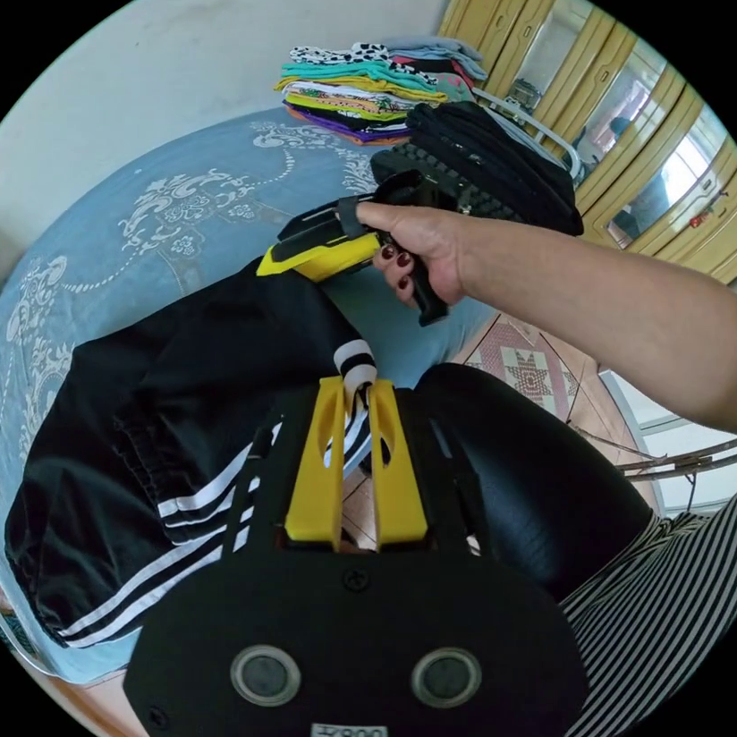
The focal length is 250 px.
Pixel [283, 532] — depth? ~0.057 meters
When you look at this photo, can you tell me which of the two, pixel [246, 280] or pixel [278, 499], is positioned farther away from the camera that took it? Pixel [246, 280]
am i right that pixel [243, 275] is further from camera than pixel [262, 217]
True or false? False
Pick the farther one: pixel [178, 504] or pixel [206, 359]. Pixel [206, 359]
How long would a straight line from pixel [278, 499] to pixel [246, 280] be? ~0.278 meters
